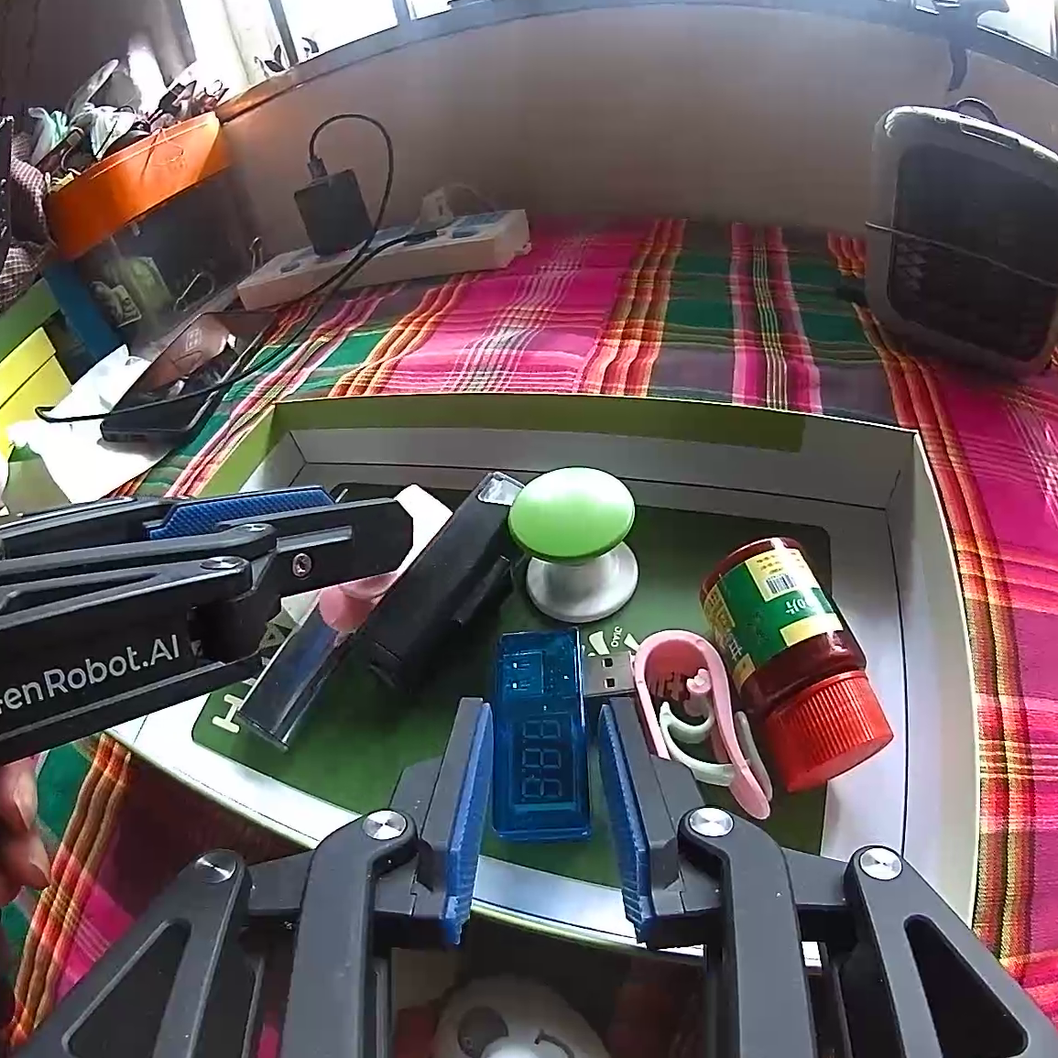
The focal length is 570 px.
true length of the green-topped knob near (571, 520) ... 0.044 m
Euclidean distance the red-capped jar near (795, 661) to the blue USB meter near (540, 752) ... 0.061 m
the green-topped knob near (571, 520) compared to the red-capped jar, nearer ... The red-capped jar
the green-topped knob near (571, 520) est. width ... 0.026 m
